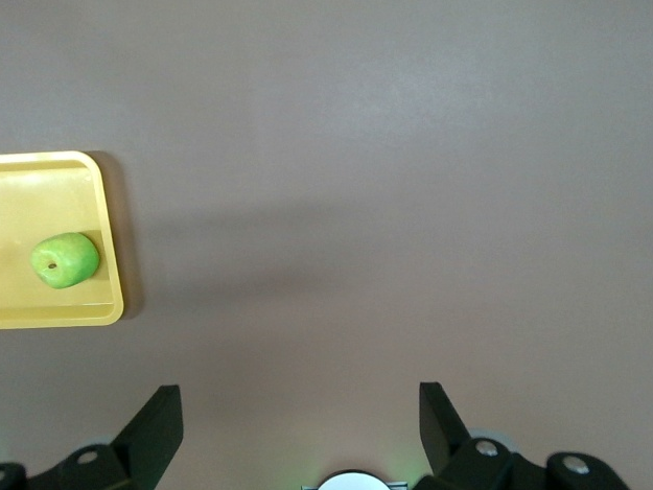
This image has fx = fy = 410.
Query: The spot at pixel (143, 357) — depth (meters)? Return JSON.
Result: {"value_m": 0.662}
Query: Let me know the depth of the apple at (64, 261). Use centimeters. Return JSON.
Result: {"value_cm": 54.9}
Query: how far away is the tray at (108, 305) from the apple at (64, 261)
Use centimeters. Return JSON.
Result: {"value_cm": 11.0}
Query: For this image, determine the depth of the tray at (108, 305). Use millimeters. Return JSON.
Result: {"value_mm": 630}
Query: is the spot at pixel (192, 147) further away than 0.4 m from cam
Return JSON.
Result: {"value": true}
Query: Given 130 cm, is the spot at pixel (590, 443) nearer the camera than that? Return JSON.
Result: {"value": true}
